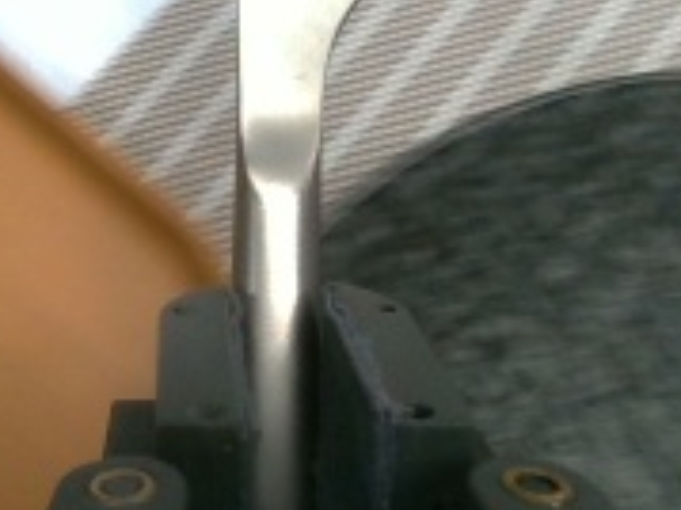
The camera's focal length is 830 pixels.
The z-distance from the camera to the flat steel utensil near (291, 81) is 10.5 cm.
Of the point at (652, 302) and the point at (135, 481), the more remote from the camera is the point at (652, 302).
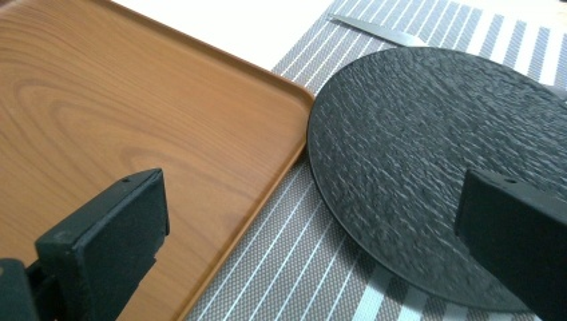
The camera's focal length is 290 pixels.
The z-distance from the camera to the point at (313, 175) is 19.1 cm.
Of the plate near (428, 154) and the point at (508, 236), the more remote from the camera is the plate near (428, 154).
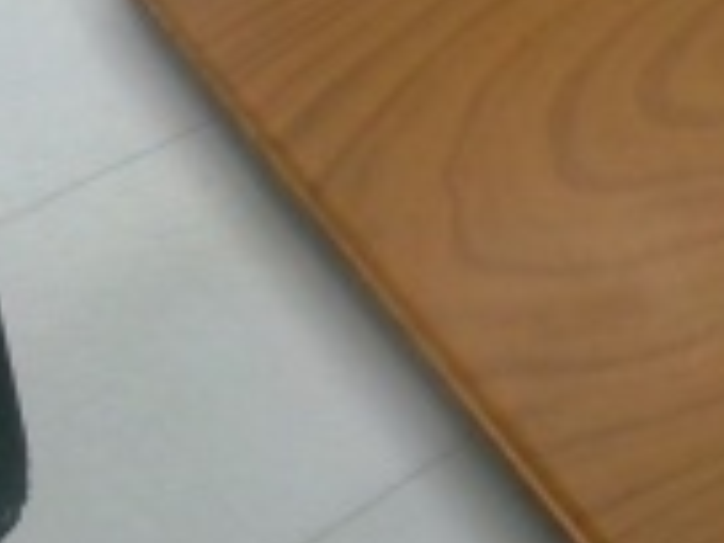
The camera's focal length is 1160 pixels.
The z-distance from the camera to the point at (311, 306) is 22.9 cm.
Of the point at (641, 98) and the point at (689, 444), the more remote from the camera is the point at (641, 98).
